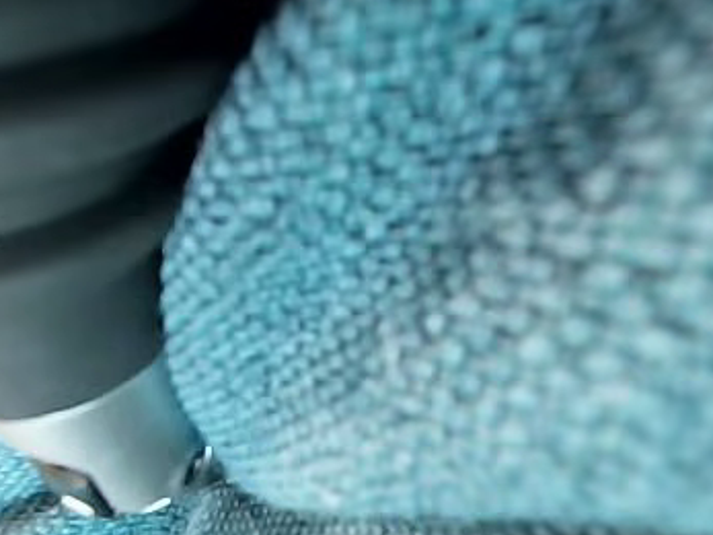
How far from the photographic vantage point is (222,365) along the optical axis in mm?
66

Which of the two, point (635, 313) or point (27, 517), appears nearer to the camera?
point (635, 313)

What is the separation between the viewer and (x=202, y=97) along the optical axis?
58 millimetres

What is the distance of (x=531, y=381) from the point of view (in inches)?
1.94

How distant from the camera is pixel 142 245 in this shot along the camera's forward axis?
0.065 m

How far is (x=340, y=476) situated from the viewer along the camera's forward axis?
0.064 meters

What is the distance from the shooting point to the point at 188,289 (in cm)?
6.4

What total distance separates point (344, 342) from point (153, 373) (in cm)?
2.9

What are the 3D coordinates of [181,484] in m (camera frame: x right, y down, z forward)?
(-0.023, 0.029, 0.083)

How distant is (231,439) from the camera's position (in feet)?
0.229

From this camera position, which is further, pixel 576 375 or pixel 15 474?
pixel 15 474

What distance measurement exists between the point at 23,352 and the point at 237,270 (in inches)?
1.07

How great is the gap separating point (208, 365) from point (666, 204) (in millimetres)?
47

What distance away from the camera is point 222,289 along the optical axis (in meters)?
0.062

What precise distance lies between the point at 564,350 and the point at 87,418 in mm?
57

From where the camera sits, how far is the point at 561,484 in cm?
5.1

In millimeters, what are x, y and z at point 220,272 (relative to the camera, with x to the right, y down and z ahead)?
(-14, 0, 62)

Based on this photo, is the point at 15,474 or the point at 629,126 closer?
the point at 629,126

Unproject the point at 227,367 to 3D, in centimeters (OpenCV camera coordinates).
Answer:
(-1.4, 1.1, 6.6)

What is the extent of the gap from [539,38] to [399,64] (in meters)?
0.011
